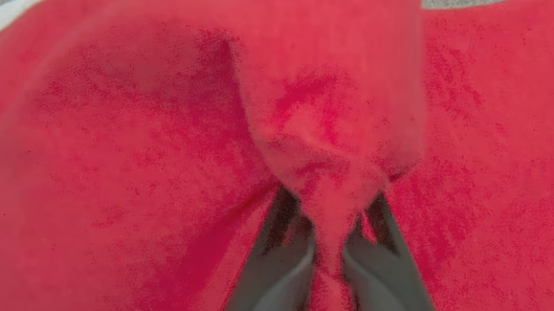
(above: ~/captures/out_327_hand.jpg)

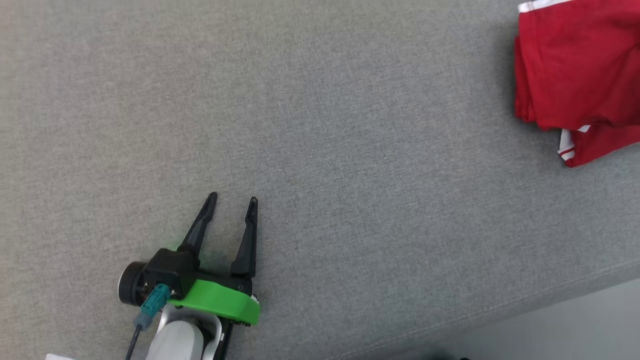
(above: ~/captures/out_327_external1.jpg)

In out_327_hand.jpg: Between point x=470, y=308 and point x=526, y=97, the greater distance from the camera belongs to point x=526, y=97.
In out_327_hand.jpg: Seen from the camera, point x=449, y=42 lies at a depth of 20.0 cm.
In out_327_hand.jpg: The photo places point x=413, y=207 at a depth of 17.2 cm.
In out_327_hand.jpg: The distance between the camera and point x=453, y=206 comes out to 17.6 cm.
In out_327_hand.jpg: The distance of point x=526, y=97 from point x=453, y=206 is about 5.4 cm.
